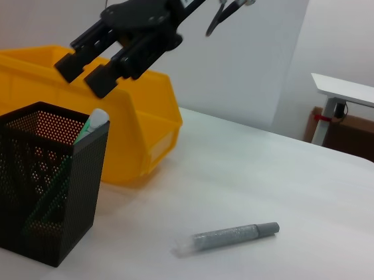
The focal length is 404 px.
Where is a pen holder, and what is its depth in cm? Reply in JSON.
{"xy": [41, 221], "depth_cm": 32.0}
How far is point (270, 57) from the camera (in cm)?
80.8
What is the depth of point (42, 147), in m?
0.303
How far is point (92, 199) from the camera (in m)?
0.370
